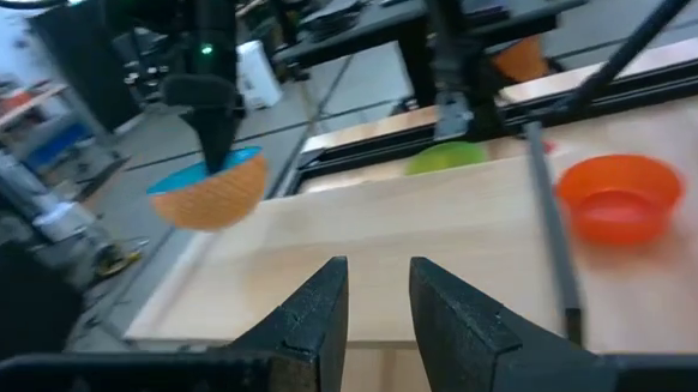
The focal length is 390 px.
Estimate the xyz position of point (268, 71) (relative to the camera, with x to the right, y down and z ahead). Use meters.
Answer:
(-0.799, -1.226, 3.838)

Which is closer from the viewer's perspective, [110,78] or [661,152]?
[661,152]

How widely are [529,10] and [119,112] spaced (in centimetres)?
497.0

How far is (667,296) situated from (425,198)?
24.6cm

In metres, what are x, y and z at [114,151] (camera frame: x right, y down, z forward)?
(-2.876, -0.543, 4.706)

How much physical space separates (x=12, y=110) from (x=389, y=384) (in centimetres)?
481.8

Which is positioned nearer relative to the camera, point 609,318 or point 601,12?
point 609,318

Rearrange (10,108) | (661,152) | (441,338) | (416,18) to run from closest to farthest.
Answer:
(441,338) → (661,152) → (416,18) → (10,108)

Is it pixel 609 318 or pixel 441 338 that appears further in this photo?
pixel 609 318

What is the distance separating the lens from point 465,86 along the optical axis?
60.9 cm

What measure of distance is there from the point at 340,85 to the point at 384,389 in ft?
11.17

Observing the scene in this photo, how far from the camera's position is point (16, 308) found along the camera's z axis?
199.4 cm

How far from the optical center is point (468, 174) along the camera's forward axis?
38.0cm

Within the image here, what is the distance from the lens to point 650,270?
39.0 cm

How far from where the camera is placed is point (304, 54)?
1.10 m

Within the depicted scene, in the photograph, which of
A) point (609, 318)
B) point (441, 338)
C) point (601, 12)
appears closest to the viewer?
point (441, 338)

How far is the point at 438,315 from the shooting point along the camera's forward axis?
81 mm

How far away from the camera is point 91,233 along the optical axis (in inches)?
120.59

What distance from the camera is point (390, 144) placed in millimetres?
767

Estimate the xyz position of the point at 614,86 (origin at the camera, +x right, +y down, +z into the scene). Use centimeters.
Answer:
(42.5, -17.4, 62.5)

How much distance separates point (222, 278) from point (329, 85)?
3.48m

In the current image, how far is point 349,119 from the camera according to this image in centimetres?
293.6

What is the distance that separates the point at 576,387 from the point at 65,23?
5512 millimetres
